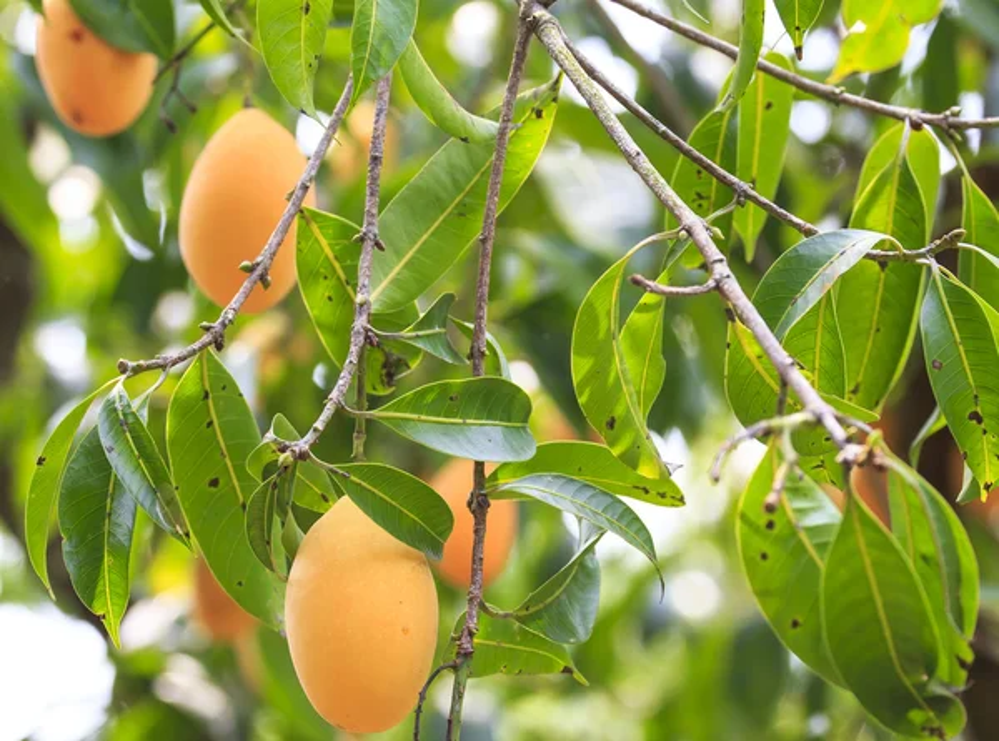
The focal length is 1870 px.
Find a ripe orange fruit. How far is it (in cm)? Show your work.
Location: (360, 621)
Endpoints: (347, 498), (372, 731)
Size in pixels = √((372 − 347)² + (731 − 498)²) = 234 px
Physical size ≈ 6.8 cm
Distance = focal length × physical size ÷ size in pixels = 1870 × 6.8 ÷ 234 = 54.3 cm
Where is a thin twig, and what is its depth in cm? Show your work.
Location: (362, 280)
Endpoints: (305, 457), (388, 77)
Size in pixels = √((388 − 305)² + (457 − 77)²) = 389 px
Physical size ≈ 11.6 cm
Distance = focal length × physical size ÷ size in pixels = 1870 × 11.6 ÷ 389 = 55.8 cm
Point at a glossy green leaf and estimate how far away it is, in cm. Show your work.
Location: (884, 287)
Endpoints: (868, 407), (898, 154)
Size in pixels = √((898 − 868)² + (407 − 154)²) = 255 px
Physical size ≈ 8.6 cm
Distance = focal length × physical size ÷ size in pixels = 1870 × 8.6 ÷ 255 = 63.1 cm
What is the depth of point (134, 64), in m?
0.78
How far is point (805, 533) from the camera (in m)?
0.48
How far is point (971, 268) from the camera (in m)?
0.61
